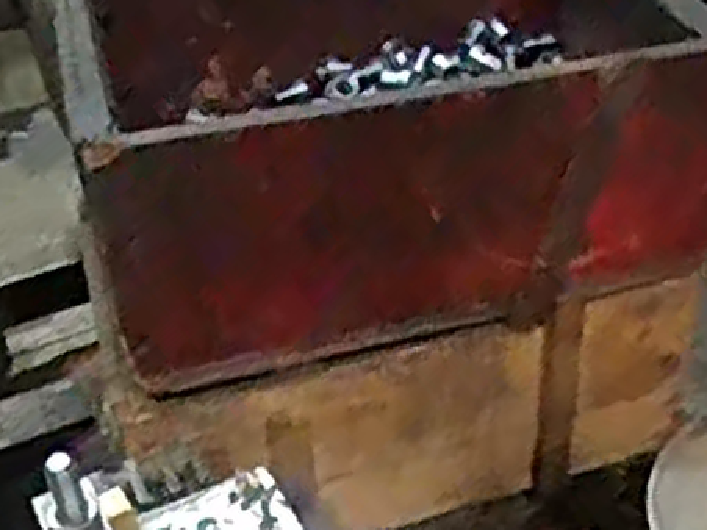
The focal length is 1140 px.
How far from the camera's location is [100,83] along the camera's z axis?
0.573 meters

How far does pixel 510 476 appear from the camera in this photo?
0.760m

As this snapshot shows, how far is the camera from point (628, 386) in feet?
2.408

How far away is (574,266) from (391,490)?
0.191 meters

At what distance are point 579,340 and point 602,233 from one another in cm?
8.7

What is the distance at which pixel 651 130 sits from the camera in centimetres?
62.1

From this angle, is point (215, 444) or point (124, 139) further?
point (215, 444)

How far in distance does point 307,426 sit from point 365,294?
9.0 cm

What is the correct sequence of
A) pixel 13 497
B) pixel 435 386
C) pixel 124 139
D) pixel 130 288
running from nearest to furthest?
pixel 124 139 → pixel 130 288 → pixel 435 386 → pixel 13 497

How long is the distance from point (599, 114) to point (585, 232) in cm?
7.3

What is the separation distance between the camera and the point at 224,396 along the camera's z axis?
0.643 meters

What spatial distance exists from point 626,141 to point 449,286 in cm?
12.6

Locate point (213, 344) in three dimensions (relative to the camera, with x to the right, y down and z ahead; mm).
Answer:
(-77, 44, 628)

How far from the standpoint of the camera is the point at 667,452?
608 mm

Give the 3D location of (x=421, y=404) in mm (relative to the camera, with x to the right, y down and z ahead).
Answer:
(41, 85, 695)

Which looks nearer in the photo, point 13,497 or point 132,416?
point 132,416

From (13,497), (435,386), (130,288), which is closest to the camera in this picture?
(130,288)

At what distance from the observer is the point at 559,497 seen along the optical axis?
2.570ft

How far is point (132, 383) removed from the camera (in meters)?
0.628

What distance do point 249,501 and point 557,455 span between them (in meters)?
0.318

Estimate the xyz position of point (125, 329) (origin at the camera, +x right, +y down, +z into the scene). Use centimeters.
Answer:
(-12.1, 3.4, 61.2)

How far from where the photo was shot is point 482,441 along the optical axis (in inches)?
28.81

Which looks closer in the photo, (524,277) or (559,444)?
(524,277)
